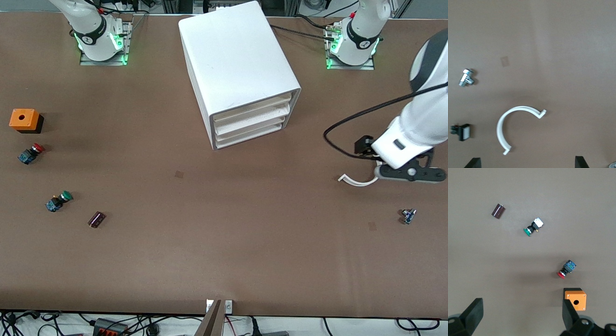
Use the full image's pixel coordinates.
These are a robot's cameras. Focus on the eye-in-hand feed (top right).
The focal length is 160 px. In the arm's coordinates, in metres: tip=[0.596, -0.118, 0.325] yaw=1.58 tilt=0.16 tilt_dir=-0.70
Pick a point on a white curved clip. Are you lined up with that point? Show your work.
White curved clip: at (500, 127)
Going straight down, the gripper lands at: (547, 97)
Offset right in the picture ~ -0.150 m
Offset up in the picture ~ -0.095 m
Picture right, in the arm's axes = (cos(yaw), sin(yaw)) = (cos(1.58), sin(1.58)) = (-0.009, 1.000)
Picture up, in the arm's axes = (-sin(yaw), cos(yaw)) = (-1.000, -0.009)
Move = offset right * picture right + offset up * picture up = -0.150 * (-0.009, 1.000) + (-0.095) * (-1.000, -0.009) = (0.096, -0.149) m
New position = tip + move = (0.596, -0.118) + (0.096, -0.149) = (0.692, -0.267) m
Length of the move = sqrt(0.096**2 + (-0.149)**2) = 0.177 m
Lined up (within 0.02 m)? 0.177 >= 0.02, so no
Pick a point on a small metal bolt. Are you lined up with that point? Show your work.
Small metal bolt: at (467, 78)
Going straight down, the gripper lands at: (547, 97)
Offset right in the picture ~ -0.243 m
Offset up in the picture ~ 0.063 m
Picture right, in the arm's axes = (cos(yaw), sin(yaw)) = (cos(1.58), sin(1.58)) = (-0.009, 1.000)
Picture up, in the arm's axes = (-sin(yaw), cos(yaw)) = (-1.000, -0.009)
Move = offset right * picture right + offset up * picture up = -0.243 * (-0.009, 1.000) + 0.063 * (-1.000, -0.009) = (-0.061, -0.244) m
New position = tip + move = (0.596, -0.118) + (-0.061, -0.244) = (0.535, -0.362) m
Length of the move = sqrt((-0.061)**2 + (-0.244)**2) = 0.252 m
Lined up (within 0.02 m)? 0.252 >= 0.02, so no
